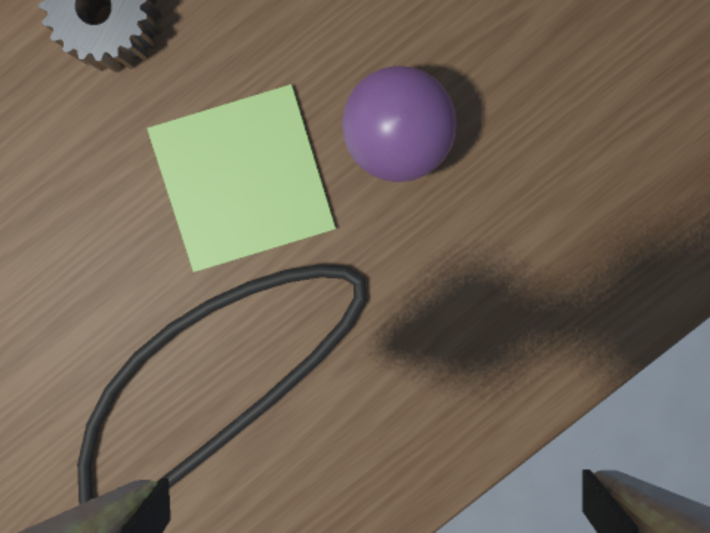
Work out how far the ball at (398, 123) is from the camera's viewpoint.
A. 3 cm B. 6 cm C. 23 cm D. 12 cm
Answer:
C
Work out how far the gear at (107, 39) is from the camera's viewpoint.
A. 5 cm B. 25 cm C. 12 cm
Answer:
B
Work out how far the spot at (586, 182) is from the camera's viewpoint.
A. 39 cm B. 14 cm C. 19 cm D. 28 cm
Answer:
D
